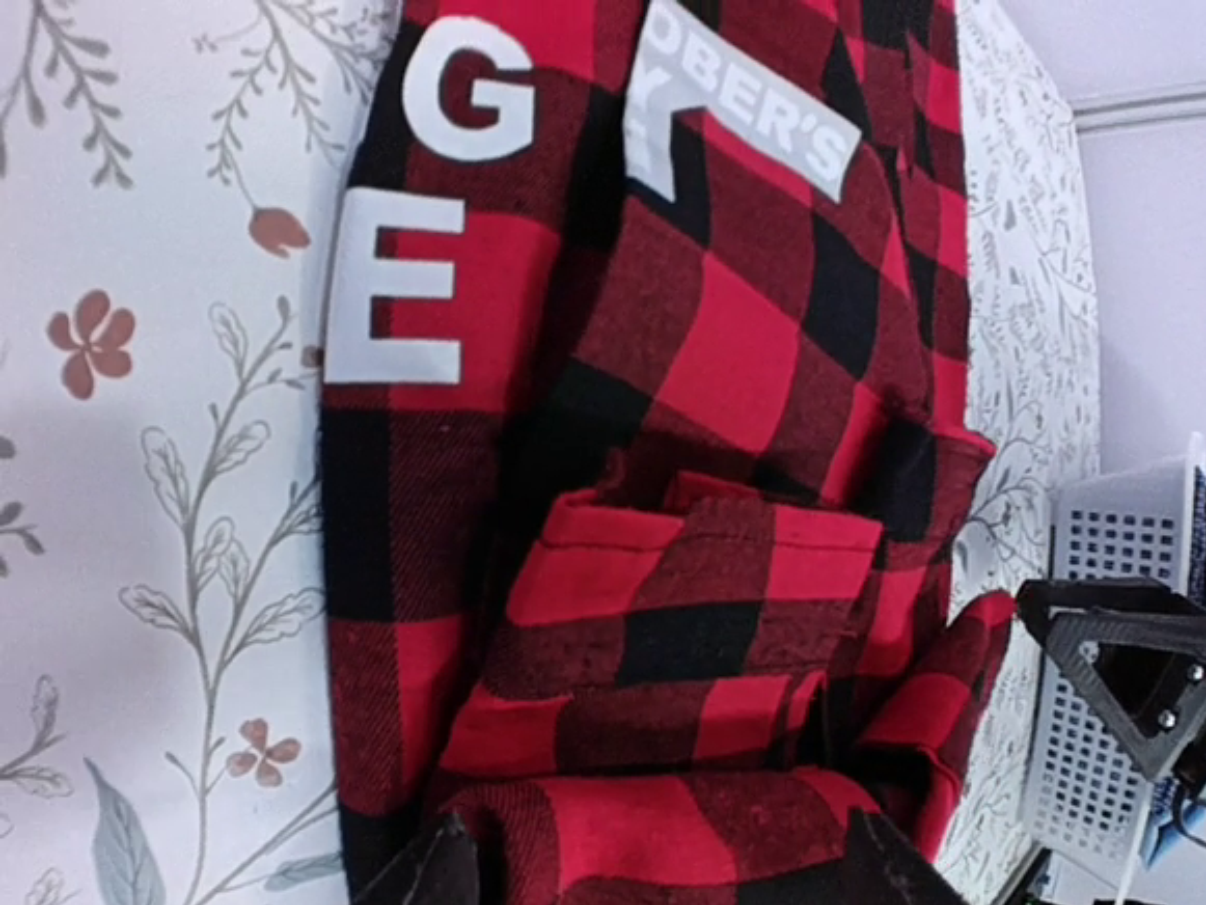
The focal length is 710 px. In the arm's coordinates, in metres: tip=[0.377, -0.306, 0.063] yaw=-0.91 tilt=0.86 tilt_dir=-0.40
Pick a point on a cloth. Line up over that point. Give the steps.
Cloth: at (735, 322)
Going straight down, the gripper lands at: (543, 783)
Offset right in the picture ≈ 0.058 m
Offset up in the picture ≈ 0.085 m
Picture right, in the arm's axes = (cos(yaw), sin(yaw)) = (cos(-0.91), sin(-0.91)) = (0.614, -0.790)
Picture up, in the arm's axes = (-sin(yaw), cos(yaw)) = (0.790, 0.614)
Move = offset right * picture right + offset up * picture up = 0.058 * (0.614, -0.790) + 0.085 * (0.790, 0.614) = (0.103, 0.006) m
Target = tip + move = (0.377, -0.306) + (0.103, 0.006) = (0.480, -0.300) m
Distance to move = sqrt(0.103^2 + 0.006^2) = 0.103 m
Lined up before the move (within 0.02 m)? 0.103 >= 0.02, so no
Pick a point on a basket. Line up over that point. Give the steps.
Basket: at (1117, 524)
Going straight down, the gripper lands at: (543, 783)
Offset right in the picture ≈ 0.427 m
Offset up in the picture ≈ 0.007 m
Picture right, in the arm's axes = (cos(yaw), sin(yaw)) = (cos(-0.91), sin(-0.91)) = (0.614, -0.790)
Picture up, in the arm's axes = (-sin(yaw), cos(yaw)) = (0.790, 0.614)
Move = offset right * picture right + offset up * picture up = 0.427 * (0.614, -0.790) + 0.007 * (0.790, 0.614) = (0.268, -0.333) m
Target = tip + move = (0.377, -0.306) + (0.268, -0.333) = (0.645, -0.639) m
Distance to move = sqrt(0.268^2 + (-0.333)^2) = 0.427 m
Lined up before the move (within 0.02 m)? 0.427 >= 0.02, so no
